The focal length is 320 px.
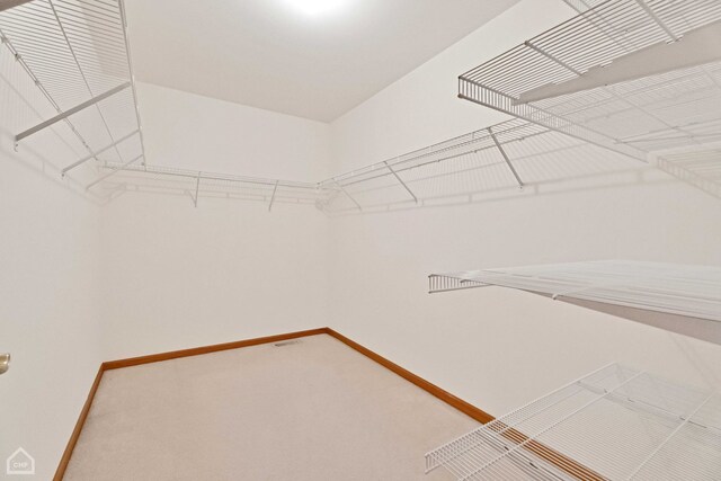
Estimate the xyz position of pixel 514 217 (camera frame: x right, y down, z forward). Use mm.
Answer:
(837, -123, 1750)

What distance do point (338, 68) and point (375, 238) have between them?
1391 millimetres

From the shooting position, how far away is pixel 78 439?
1.69m

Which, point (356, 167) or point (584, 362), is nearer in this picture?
point (584, 362)

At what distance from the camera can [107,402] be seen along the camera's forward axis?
6.77 feet

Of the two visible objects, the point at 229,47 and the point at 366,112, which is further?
the point at 366,112

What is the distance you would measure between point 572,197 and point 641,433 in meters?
0.99

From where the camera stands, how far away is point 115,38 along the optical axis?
0.92 m

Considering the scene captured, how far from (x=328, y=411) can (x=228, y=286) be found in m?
1.64

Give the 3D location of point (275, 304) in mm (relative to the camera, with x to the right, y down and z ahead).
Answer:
(-878, 663, 3318)

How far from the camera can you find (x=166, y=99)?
2811mm

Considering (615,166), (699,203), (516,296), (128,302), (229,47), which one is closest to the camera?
(699,203)

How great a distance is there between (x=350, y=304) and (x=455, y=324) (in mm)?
1346

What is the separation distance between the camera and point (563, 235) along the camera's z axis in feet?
5.04

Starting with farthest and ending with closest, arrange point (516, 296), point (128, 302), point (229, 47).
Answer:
point (128, 302) > point (229, 47) > point (516, 296)

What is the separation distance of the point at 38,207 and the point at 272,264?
213 cm

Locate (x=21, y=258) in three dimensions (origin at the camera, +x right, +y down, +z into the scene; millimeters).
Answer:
(-1133, 60, 1075)

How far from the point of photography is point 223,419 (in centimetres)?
190

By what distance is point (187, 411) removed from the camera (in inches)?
77.8

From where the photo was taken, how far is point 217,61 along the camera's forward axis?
237 cm

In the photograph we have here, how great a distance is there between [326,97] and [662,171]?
251cm

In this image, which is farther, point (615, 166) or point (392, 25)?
point (392, 25)

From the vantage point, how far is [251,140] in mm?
3213
